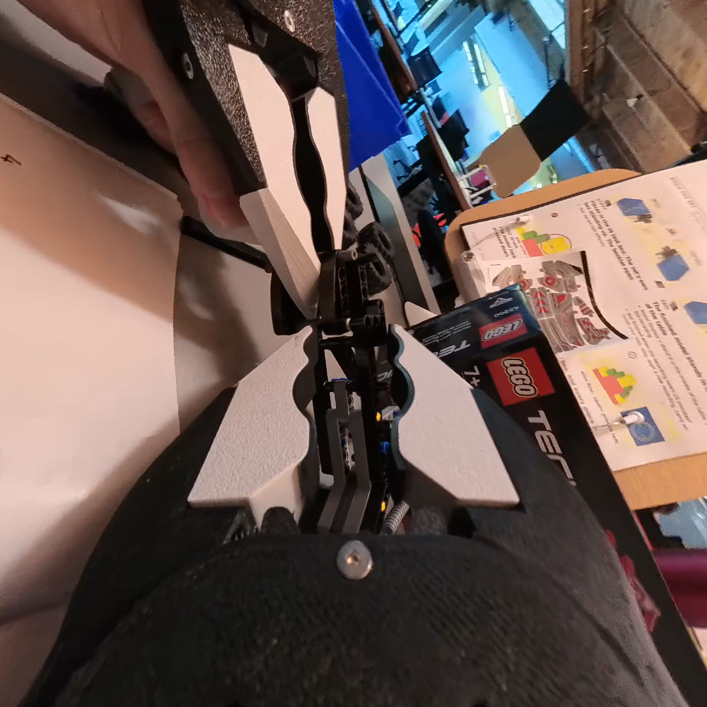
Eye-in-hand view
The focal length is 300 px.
Compared with pixel (681,107), is pixel (621,269) closer to the camera?
A. Yes B. No
A.

Depth estimate for pixel (90,529), please.
A. 86 millimeters B. 141 millimeters
A.

Pixel (623,4) vs pixel (45,179), which is nearer the lens?
A. pixel (45,179) B. pixel (623,4)
A.

I want to know how far pixel (684,416) is from the camera.
A. 41 millimeters B. 263 millimeters C. 77 millimeters D. 142 millimeters
B.

